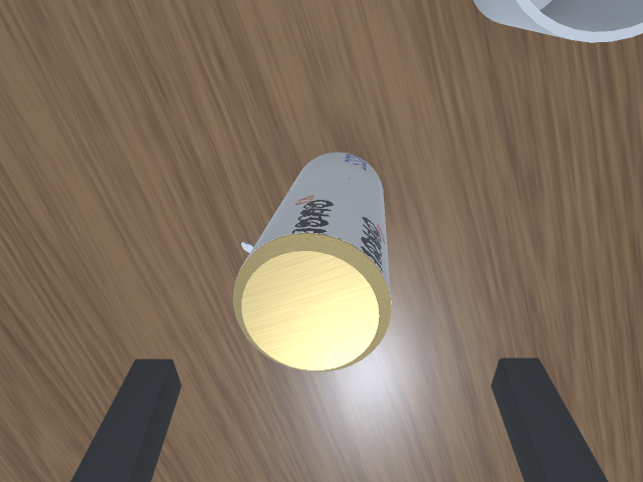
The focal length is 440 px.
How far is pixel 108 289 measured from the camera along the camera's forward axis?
311 millimetres

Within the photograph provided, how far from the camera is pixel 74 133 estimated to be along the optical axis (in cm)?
26.9

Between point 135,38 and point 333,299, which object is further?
point 135,38

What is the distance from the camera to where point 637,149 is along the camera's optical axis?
23.9 centimetres

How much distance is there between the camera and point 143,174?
10.83 inches

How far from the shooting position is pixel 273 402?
13.19 inches

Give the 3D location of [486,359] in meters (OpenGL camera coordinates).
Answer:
(0.112, -0.081, -0.300)

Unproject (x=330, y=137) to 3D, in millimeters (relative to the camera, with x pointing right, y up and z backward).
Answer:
(5, 60, -254)

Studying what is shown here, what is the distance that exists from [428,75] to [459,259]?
0.362ft

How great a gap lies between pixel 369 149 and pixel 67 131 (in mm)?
183

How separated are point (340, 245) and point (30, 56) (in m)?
0.235

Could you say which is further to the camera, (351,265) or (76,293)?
(76,293)

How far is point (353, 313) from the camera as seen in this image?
14.2 centimetres

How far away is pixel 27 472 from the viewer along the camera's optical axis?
39.8cm

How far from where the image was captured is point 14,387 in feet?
1.175

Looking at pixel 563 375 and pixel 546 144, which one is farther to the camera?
pixel 563 375

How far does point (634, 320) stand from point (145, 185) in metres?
0.318
